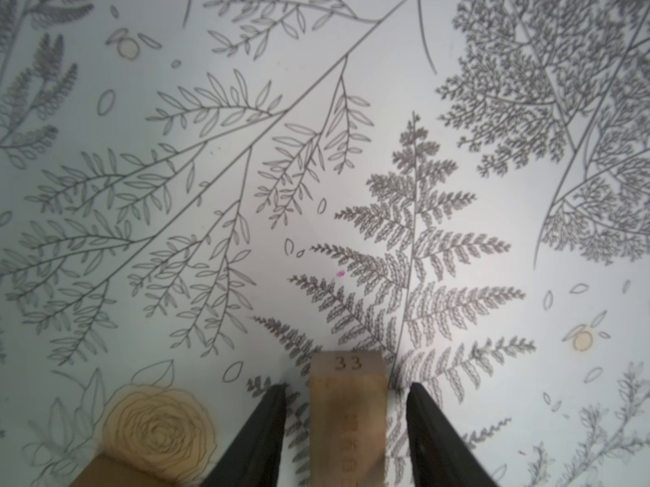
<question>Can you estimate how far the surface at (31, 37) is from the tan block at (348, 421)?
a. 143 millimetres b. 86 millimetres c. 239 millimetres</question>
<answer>a</answer>
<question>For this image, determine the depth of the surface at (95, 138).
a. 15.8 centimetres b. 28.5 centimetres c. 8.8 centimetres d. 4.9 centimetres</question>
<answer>c</answer>
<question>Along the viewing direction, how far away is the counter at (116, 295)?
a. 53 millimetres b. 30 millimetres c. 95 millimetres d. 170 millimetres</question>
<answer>c</answer>
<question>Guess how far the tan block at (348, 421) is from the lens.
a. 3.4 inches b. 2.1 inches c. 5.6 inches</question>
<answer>a</answer>
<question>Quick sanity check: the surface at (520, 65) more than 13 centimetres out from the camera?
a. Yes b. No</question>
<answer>b</answer>
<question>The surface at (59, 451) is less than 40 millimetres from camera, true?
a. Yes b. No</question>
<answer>b</answer>
